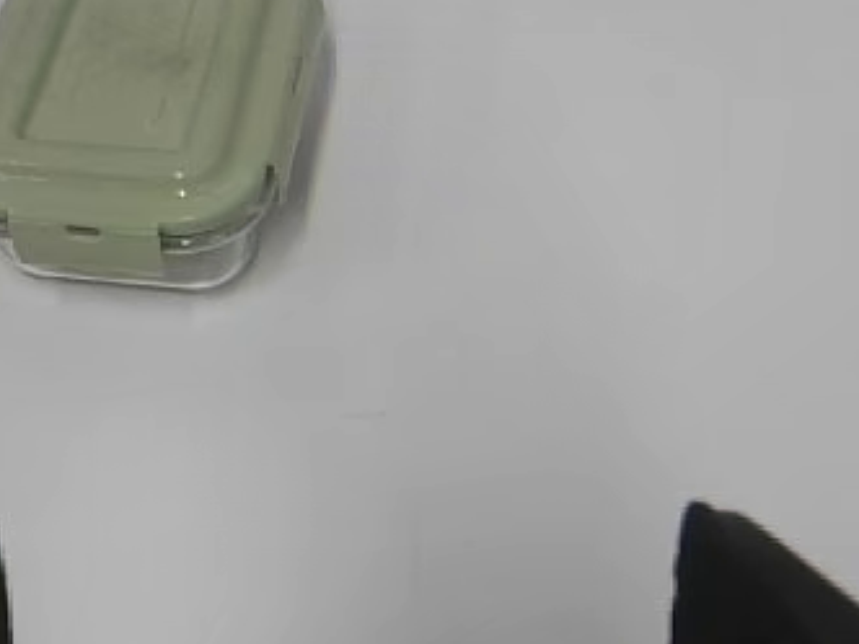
* **L/R of the lunch box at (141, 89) w.r.t. gripper:** Left
* **fingertip plane to the lunch box:** 11.8 inches
